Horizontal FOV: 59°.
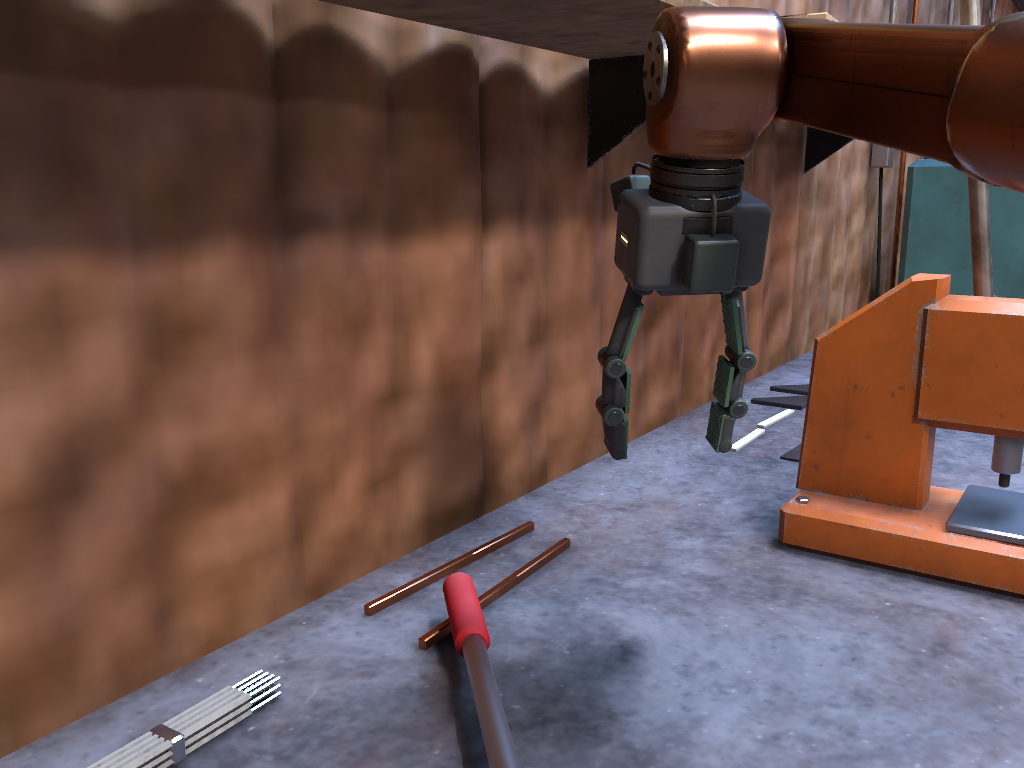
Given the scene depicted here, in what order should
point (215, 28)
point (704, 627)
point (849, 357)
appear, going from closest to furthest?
point (215, 28) < point (704, 627) < point (849, 357)

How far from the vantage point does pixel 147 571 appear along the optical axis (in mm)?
756

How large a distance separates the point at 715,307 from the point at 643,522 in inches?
30.42

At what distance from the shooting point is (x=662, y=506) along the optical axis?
3.608 ft

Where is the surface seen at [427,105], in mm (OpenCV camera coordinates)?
(-90, -296, 967)

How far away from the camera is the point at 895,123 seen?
0.457 metres

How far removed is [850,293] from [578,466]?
149.5 cm

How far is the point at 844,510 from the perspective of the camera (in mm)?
942

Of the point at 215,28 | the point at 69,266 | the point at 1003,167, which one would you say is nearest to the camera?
the point at 1003,167

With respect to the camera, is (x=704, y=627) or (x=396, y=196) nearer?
(x=704, y=627)

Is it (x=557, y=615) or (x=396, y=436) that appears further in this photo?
(x=396, y=436)

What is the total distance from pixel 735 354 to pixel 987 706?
1.056ft

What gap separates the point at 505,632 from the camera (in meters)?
0.793

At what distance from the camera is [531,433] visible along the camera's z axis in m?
1.224

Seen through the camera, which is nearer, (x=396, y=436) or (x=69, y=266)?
(x=69, y=266)

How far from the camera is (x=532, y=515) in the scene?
3.517 ft

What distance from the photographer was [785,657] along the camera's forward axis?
0.749 metres

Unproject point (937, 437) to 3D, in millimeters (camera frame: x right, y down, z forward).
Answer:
(650, 82, 1391)

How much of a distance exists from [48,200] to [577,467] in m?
0.842

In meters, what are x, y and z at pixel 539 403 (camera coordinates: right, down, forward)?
(0.037, 0.026, 1.236)

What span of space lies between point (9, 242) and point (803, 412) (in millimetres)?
1255

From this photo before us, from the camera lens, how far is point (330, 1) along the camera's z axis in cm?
80.4

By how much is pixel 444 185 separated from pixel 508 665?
52.3 centimetres
